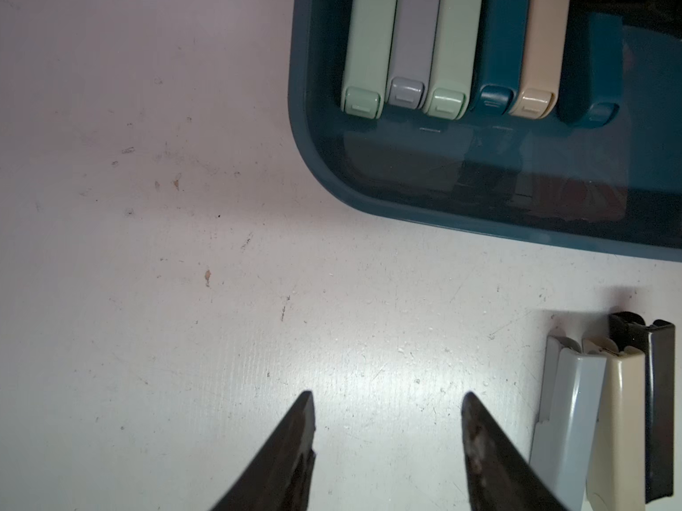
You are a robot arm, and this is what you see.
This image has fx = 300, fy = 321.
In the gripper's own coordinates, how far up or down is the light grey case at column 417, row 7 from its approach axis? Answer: Up by 128 mm.
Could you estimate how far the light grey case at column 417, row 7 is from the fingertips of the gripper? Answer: 216 mm.
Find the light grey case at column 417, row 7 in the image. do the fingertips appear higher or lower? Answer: Lower.
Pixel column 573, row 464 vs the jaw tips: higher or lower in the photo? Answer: Lower.
